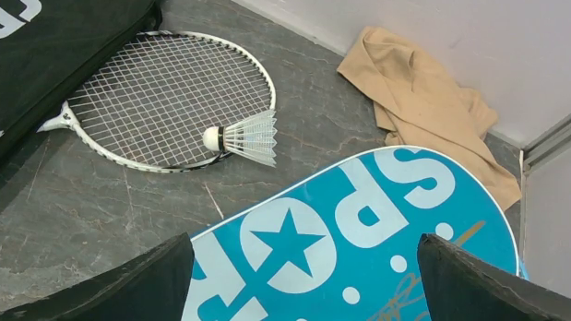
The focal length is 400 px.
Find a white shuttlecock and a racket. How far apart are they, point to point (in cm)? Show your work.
White shuttlecock: pixel (243, 137), depth: about 41.9 cm
Racket: pixel (182, 84), depth: about 47.4 cm
Offset across the image: about 11.0 cm
Depth offset = 47.4 - 41.9 = 5.5 cm
Straight-line distance = sqrt(offset across the image^2 + depth offset^2) = sqrt(11.0^2 + 5.5^2) = 12.3 cm
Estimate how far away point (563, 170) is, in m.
0.573
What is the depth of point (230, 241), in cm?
39.2
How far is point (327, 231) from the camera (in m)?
0.422
